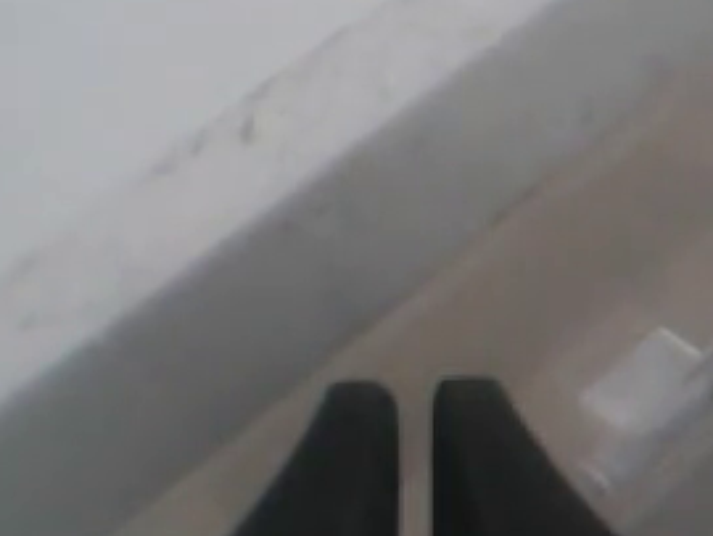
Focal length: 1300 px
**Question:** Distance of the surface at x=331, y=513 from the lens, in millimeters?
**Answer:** 91 millimeters

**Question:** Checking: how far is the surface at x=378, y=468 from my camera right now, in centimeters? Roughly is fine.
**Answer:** 10 centimeters

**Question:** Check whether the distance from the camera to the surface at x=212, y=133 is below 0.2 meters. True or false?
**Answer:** true

